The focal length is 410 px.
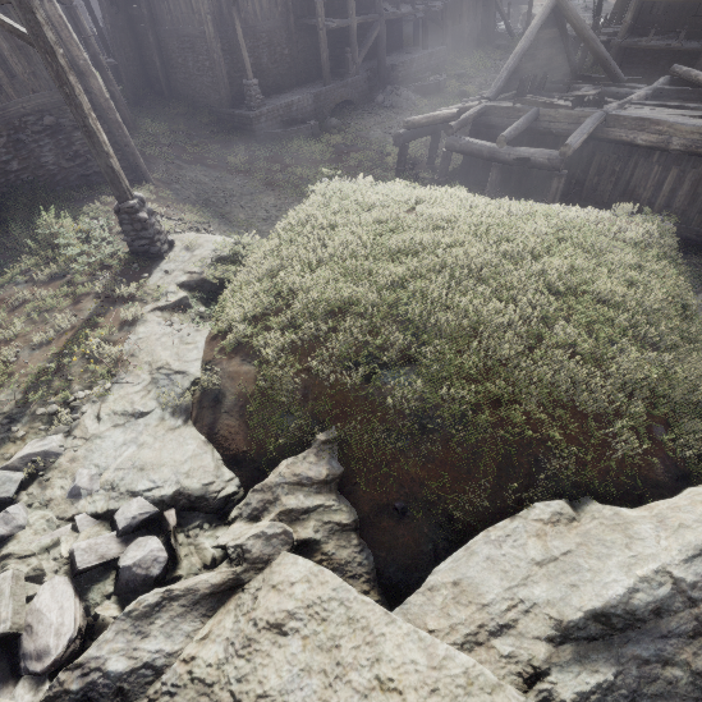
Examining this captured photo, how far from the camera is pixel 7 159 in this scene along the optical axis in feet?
39.6

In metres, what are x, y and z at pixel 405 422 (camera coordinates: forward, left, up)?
(5.69, -0.78, -1.01)

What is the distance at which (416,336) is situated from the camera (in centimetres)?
637

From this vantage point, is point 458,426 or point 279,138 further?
point 279,138

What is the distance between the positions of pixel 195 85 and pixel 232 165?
22.6 ft

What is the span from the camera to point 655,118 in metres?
12.8

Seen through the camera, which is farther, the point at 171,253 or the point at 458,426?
the point at 171,253

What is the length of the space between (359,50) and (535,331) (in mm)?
23831

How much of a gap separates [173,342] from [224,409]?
1907 mm

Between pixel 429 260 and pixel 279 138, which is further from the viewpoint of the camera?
pixel 279 138

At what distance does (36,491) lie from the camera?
5485mm

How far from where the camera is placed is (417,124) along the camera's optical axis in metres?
16.4

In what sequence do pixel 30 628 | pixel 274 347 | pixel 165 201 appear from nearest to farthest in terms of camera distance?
pixel 30 628 < pixel 274 347 < pixel 165 201

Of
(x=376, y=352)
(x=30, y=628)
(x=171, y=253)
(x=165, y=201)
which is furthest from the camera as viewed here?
(x=165, y=201)

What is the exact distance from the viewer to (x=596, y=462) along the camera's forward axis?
5275 mm

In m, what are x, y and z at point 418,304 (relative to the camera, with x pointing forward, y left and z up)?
(6.52, -1.09, 0.73)

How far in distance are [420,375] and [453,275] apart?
2.12 metres

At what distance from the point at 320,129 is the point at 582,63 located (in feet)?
65.8

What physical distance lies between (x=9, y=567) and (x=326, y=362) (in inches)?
175

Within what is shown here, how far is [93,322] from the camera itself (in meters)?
7.86

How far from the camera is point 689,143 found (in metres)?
12.4

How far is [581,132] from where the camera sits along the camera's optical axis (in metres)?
13.0

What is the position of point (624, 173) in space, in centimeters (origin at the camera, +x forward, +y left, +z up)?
(1392, -947, 613)
